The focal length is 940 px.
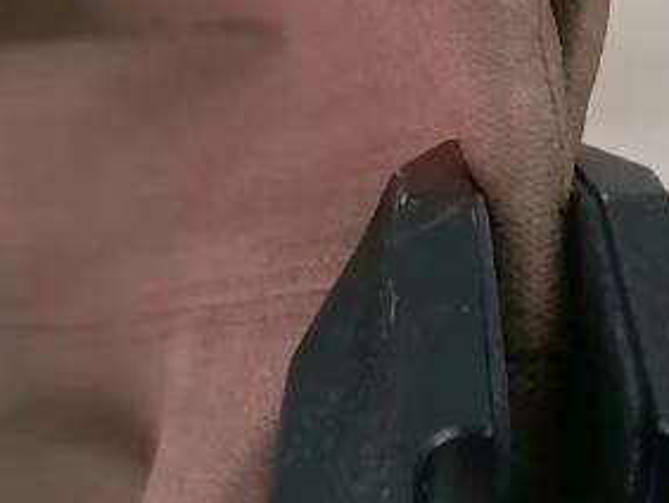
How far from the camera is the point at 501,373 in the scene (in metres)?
0.064

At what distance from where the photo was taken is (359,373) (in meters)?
0.067

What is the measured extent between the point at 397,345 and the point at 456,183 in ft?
0.062

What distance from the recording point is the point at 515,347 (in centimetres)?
7.4

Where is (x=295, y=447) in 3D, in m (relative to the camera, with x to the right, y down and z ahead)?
(-0.002, 0.012, 0.063)

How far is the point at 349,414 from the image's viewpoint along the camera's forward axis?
0.064 m

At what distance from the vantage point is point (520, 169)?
0.079m

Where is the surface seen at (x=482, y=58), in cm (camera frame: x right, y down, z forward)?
(1.4, -1.8, 8.5)

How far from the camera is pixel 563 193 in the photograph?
79 mm

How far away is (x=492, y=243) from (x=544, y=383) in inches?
0.48

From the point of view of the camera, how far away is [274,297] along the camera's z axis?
0.369 ft

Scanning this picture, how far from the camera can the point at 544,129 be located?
0.266 feet
